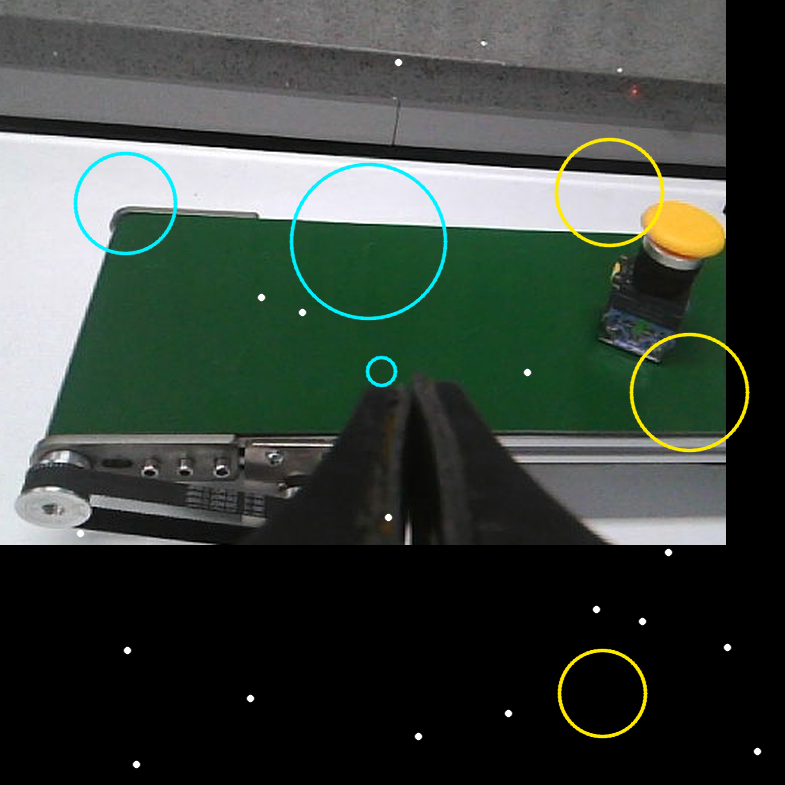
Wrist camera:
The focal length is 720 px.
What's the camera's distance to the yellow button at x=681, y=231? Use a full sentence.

From where the picture was taken, the yellow button at x=681, y=231 is about 327 millimetres away.

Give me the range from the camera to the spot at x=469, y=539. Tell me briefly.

The spot at x=469, y=539 sits 72 millimetres from the camera.

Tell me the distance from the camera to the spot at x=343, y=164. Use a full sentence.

The spot at x=343, y=164 appears at a camera distance of 599 millimetres.

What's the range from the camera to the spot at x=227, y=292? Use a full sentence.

The distance between the lens and the spot at x=227, y=292 is 375 millimetres.

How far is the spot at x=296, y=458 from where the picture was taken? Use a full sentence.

The camera is separated from the spot at x=296, y=458 by 316 millimetres.

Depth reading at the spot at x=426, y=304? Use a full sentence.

The camera sees the spot at x=426, y=304 at a depth of 381 millimetres.

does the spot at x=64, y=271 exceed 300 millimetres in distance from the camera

yes

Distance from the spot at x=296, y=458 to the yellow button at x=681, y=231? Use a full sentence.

The spot at x=296, y=458 lies at a distance from the yellow button at x=681, y=231 of about 202 millimetres.

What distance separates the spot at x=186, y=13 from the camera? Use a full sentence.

The spot at x=186, y=13 lies at roughly 555 millimetres from the camera.

